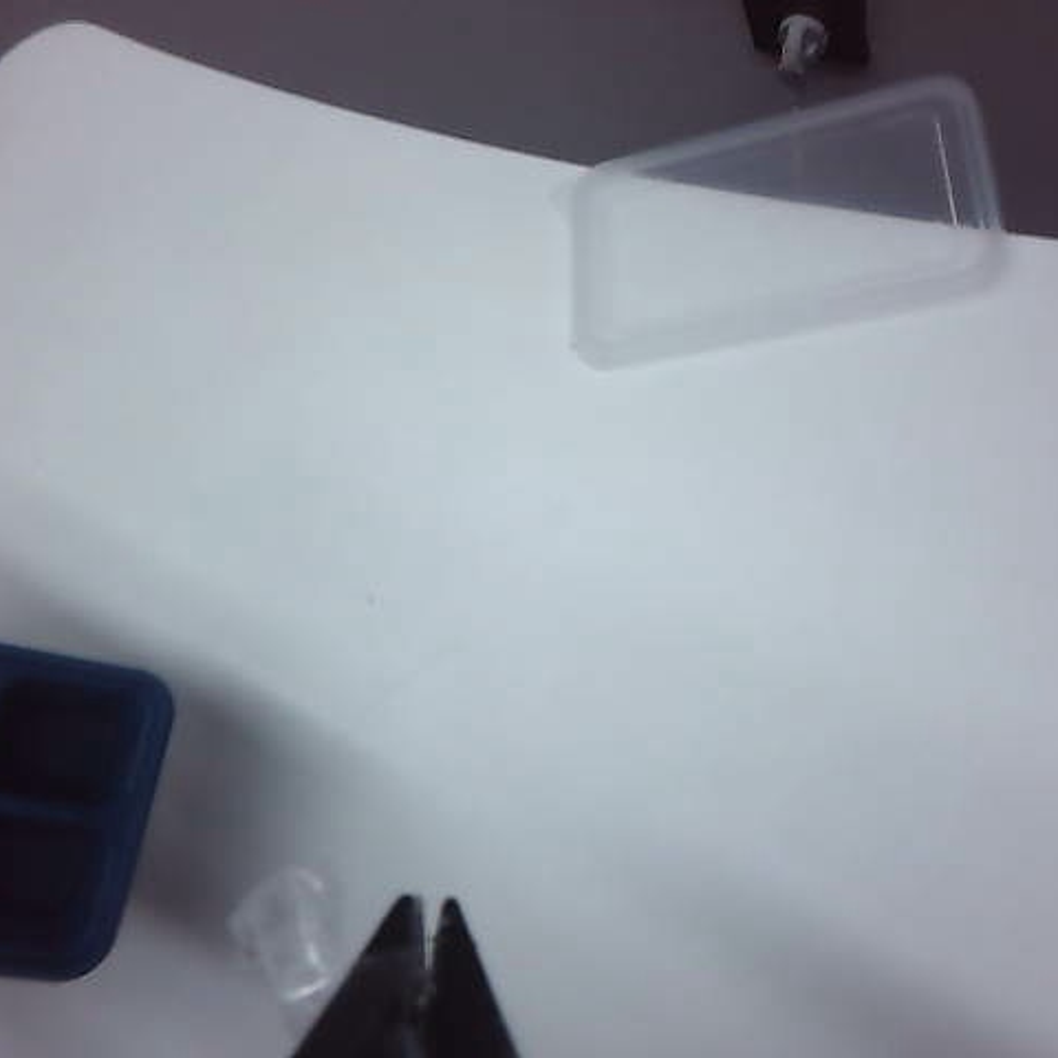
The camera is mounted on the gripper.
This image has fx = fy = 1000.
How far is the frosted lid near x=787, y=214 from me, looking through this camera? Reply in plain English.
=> That's 298 mm.
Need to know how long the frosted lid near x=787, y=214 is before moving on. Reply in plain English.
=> around 122 mm
